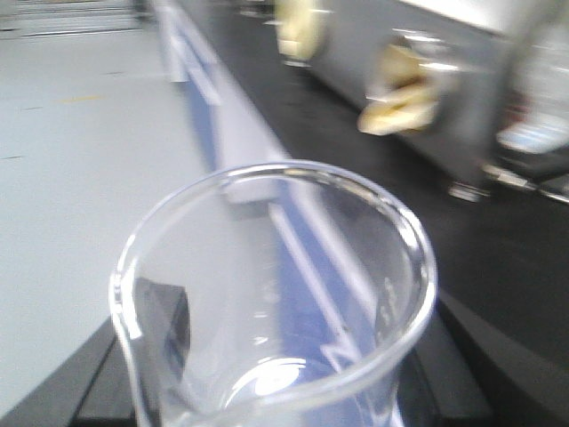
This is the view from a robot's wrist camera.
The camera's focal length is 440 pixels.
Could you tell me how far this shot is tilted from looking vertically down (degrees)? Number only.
52
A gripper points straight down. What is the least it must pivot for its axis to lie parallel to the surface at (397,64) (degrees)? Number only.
3
